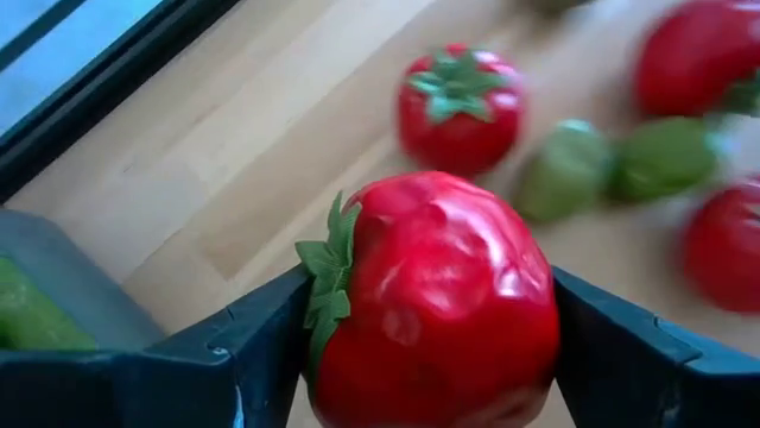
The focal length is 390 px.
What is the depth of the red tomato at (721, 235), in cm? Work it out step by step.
Physical size ≈ 5.5 cm
Endpoints: (721, 192), (721, 307)
Apparent size = 307 - 192 = 115 px
Depth = focal length × physical size / apparent size = 390 × 5.5 / 115 = 18.7 cm
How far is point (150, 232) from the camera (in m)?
0.239
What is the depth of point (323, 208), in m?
0.234
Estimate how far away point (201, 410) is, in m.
0.057
